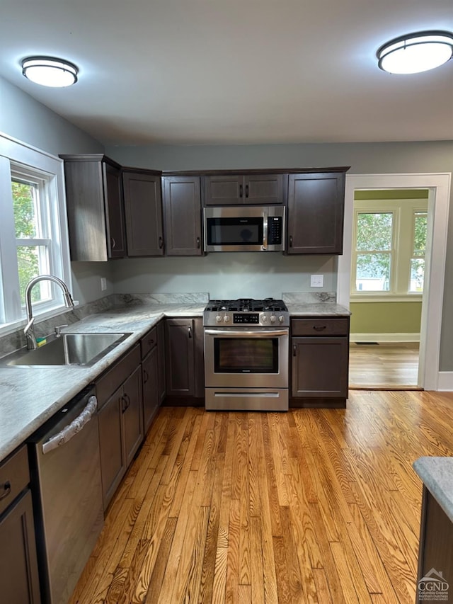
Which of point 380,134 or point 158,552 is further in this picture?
point 380,134

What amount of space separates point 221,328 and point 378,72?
2.09 metres

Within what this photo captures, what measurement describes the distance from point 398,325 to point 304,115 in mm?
4058

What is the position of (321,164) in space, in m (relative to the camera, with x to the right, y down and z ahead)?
(0.93, -1.34, 3.52)

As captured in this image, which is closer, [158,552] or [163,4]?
[163,4]

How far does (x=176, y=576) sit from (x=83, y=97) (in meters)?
2.78

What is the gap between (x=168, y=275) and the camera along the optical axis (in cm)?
376

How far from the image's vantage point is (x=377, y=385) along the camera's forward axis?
3.86 m

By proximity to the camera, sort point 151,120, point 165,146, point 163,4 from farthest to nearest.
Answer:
1. point 165,146
2. point 151,120
3. point 163,4

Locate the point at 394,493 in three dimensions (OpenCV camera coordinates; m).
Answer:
(1.00, 1.14, 2.14)

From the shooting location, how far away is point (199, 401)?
3.37 meters

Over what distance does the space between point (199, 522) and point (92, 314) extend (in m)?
1.98

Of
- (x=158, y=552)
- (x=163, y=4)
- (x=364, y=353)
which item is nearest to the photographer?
(x=163, y=4)

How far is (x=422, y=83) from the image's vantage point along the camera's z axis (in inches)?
87.7

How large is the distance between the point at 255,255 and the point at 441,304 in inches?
75.2

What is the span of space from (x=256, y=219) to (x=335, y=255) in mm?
921

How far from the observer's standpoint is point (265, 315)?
3.10 m

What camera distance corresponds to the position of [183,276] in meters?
3.76

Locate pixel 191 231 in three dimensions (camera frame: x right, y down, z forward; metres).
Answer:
(-0.33, -0.66, 3.39)

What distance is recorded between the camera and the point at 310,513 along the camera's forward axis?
1985 millimetres

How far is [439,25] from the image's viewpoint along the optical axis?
5.31 ft

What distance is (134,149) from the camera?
3.58 m
